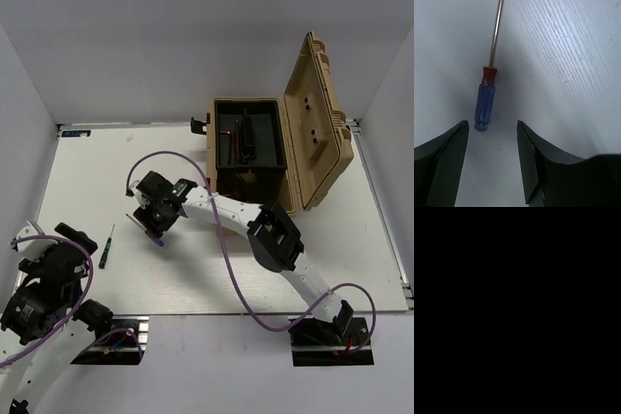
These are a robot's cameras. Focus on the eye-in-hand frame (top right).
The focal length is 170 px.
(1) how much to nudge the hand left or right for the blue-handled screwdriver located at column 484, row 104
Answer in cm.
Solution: It comes to 1.0 cm left.
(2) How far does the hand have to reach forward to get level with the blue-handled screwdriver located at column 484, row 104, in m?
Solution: 0.036 m or so.
